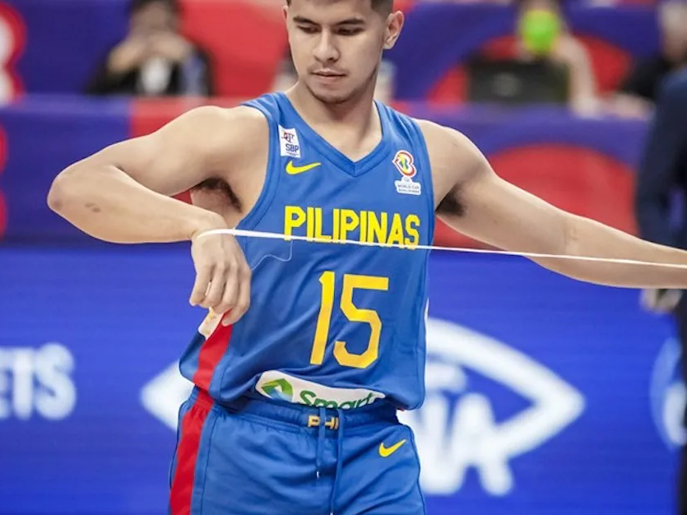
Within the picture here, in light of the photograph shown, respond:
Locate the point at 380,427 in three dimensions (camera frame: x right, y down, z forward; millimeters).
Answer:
(82, 378, 6638)

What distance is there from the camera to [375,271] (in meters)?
6.57

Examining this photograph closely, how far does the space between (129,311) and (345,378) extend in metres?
7.04

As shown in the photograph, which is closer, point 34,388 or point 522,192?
point 522,192

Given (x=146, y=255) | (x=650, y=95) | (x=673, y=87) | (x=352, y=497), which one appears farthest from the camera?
(x=650, y=95)

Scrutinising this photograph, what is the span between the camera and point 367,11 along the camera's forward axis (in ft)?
21.2

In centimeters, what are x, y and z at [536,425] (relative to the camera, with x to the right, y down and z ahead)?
(87, 76, 1352)

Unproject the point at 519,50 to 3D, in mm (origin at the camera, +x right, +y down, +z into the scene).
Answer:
(1075, -1264, 18208)

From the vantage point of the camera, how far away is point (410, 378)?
6.71 meters

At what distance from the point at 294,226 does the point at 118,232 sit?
69 cm

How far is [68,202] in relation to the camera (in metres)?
5.86

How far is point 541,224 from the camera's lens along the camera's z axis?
23.7 feet

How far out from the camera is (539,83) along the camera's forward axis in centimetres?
1612

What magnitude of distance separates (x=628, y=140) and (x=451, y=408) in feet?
6.20

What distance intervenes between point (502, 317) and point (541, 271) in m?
0.28

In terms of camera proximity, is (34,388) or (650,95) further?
(650,95)

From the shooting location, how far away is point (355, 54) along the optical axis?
6.50 metres

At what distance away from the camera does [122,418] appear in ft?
43.9

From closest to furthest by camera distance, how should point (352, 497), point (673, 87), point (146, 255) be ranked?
point (352, 497)
point (673, 87)
point (146, 255)

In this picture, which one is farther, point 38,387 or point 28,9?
point 28,9

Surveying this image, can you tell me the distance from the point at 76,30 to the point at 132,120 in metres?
4.21

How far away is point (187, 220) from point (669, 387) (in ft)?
26.5

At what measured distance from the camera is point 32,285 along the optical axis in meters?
13.4
